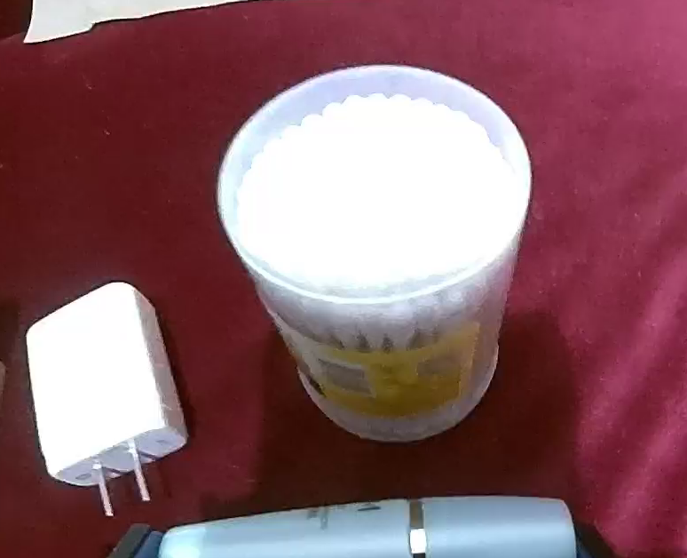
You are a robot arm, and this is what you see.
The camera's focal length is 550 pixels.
Along the camera's viewing axis, the point at (113,390) is 5.5 in out.
From the lens, the point at (58,187) is about 8.7 in away.
The direct distance between the point at (686,290) and the point at (258,506) works out to 6.1 in.
distance from the point at (113,390) to the point at (58,187) is roughly 5.0 in
